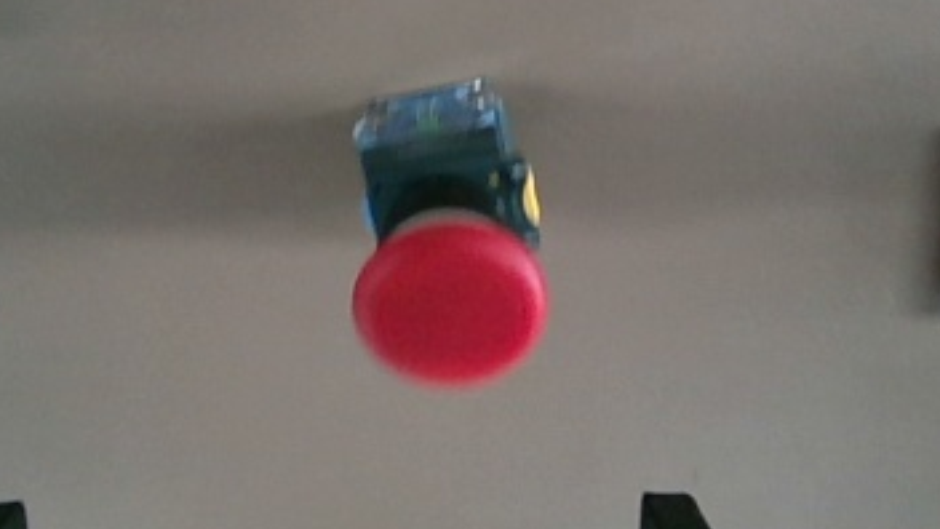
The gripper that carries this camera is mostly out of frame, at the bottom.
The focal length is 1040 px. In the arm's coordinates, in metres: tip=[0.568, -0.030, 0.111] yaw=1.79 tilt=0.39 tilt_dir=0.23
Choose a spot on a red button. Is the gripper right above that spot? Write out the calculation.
Red button: at (447, 300)
Going straight down, the gripper lands at: (352, 335)
Offset right in the image ~ 0.019 m
Offset up in the image ~ 0.008 m
Image right, in the arm's axes = (cos(yaw), sin(yaw)) = (cos(1.79), sin(1.79)) = (-0.217, 0.976)
Image up, in the arm's axes = (-sin(yaw), cos(yaw)) = (-0.976, -0.217)
Move = offset right * image right + offset up * image up = 0.019 * (-0.217, 0.976) + 0.008 * (-0.976, -0.217) = (-0.012, 0.017) m
New position = tip + move = (0.568, -0.030) + (-0.012, 0.017) = (0.556, -0.013) m
Distance to move = sqrt((-0.012)**2 + 0.017**2) = 0.021 m
Lined up (within 0.02 m)? 0.021 >= 0.02, so no
